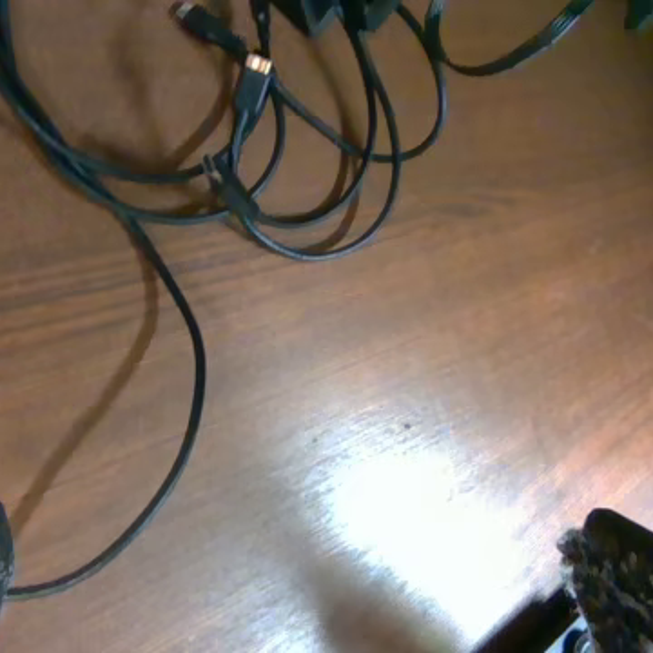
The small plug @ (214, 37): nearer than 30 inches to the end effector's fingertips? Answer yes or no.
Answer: Yes.
